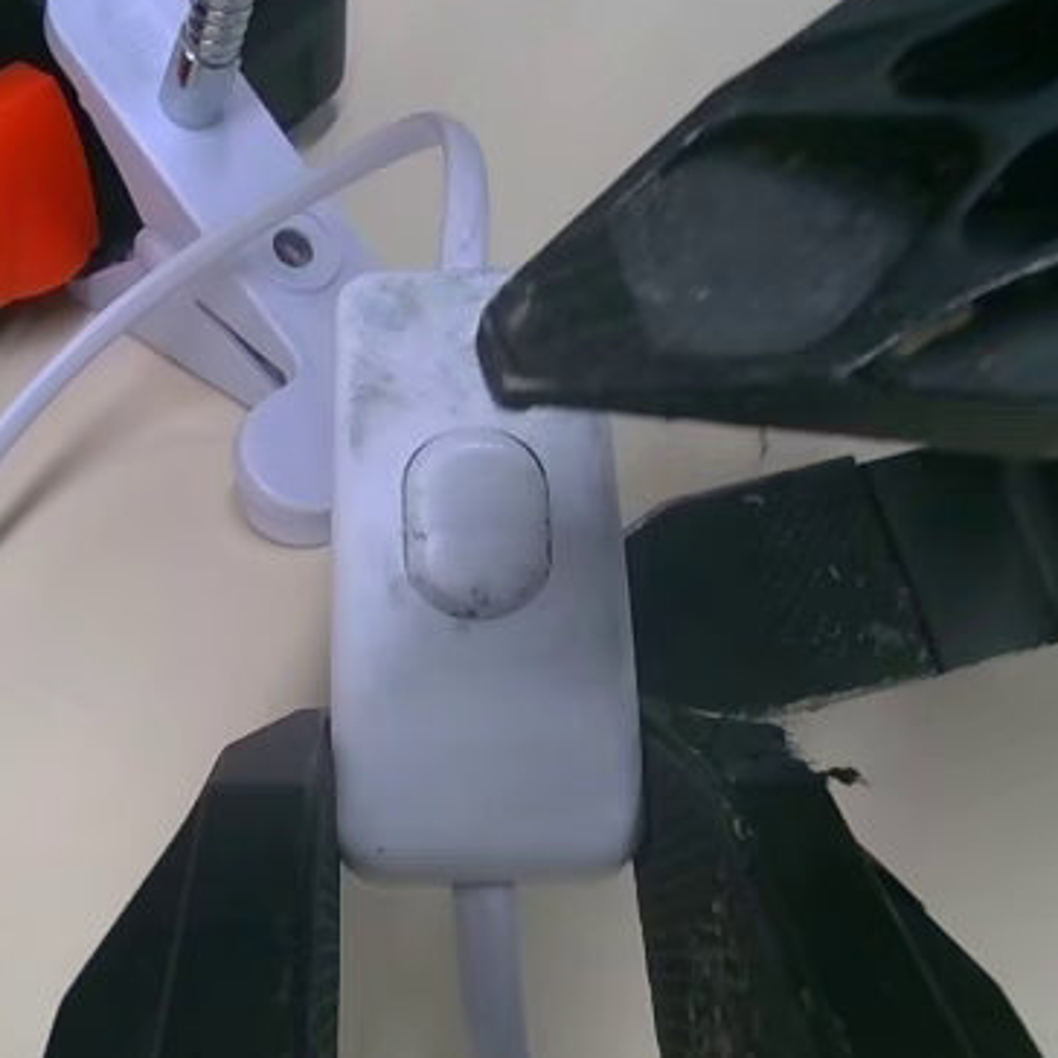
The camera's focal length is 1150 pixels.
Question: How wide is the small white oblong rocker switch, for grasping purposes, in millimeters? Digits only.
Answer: 22

